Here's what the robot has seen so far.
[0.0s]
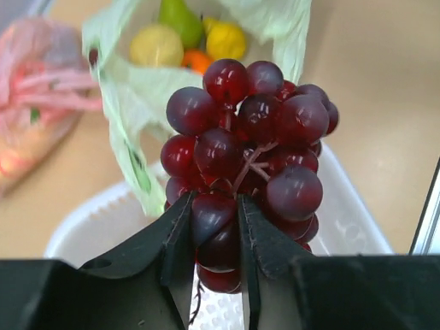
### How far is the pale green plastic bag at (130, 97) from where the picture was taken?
Somewhere near 14.6 in.

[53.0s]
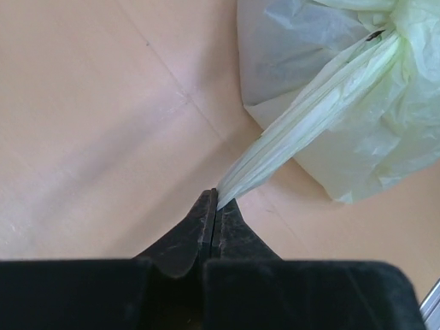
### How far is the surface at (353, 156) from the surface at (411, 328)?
About 8.8 in apart.

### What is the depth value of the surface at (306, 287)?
Maybe 1.3 in.

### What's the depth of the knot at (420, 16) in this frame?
The depth is 7.0 in.

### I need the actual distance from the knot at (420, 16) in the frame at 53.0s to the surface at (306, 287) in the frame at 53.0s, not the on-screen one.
About 8.0 in, straight-line.

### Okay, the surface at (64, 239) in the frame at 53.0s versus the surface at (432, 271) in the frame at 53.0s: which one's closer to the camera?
Looks like the surface at (64, 239) in the frame at 53.0s.

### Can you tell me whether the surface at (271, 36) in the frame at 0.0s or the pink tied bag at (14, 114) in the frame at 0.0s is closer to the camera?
The surface at (271, 36) in the frame at 0.0s is the nearer one.

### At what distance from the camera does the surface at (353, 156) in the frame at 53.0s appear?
About 9.4 in.

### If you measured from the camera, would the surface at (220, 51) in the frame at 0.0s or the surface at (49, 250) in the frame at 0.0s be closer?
The surface at (49, 250) in the frame at 0.0s is nearer the lens.

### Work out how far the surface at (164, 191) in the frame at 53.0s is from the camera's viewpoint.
Depth: 11.4 in.

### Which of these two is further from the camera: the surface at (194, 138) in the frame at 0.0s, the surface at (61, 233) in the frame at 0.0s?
That's the surface at (61, 233) in the frame at 0.0s.

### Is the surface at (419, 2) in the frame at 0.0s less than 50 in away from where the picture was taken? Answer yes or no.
yes

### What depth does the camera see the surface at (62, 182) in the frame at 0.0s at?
That's 20.9 in.

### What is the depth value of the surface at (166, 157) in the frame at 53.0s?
About 11.5 in from the camera.

